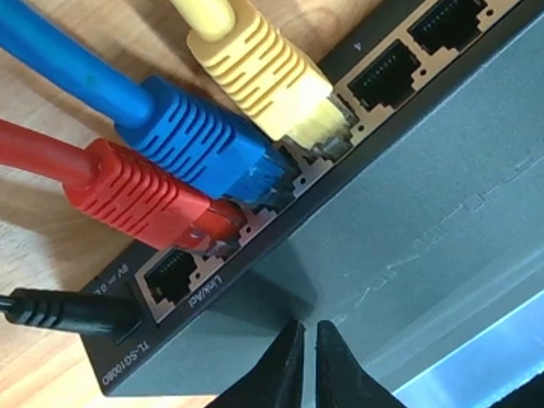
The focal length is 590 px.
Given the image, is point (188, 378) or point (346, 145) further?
point (188, 378)

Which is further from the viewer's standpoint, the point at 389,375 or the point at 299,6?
the point at 389,375

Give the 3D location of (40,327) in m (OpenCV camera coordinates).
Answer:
(-0.042, 0.023, 0.108)

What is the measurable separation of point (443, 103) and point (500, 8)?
1.8cm

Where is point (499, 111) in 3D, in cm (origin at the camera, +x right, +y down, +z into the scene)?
(4.4, -1.8, 11.2)

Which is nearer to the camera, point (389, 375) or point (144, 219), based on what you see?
point (144, 219)

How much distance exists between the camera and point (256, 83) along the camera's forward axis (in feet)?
0.295

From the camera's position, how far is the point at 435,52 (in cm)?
10.3

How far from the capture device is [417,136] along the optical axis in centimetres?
10.6

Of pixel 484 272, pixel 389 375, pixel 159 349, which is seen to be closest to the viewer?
pixel 159 349

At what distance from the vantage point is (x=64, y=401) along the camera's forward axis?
173mm

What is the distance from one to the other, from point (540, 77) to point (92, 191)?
0.273 ft

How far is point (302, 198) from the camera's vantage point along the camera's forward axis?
0.111 meters

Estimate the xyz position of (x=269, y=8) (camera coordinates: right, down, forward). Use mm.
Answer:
(0, -33, 102)

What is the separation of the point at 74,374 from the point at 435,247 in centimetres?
10.5

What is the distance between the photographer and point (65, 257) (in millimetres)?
125

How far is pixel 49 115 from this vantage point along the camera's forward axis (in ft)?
0.320

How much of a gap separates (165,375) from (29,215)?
45 millimetres

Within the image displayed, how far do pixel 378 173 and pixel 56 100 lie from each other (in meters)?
0.056

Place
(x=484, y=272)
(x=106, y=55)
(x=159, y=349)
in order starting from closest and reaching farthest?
(x=106, y=55) → (x=159, y=349) → (x=484, y=272)

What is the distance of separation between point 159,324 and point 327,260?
3.7cm

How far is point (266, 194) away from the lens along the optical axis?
0.108 metres

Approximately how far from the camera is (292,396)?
103mm
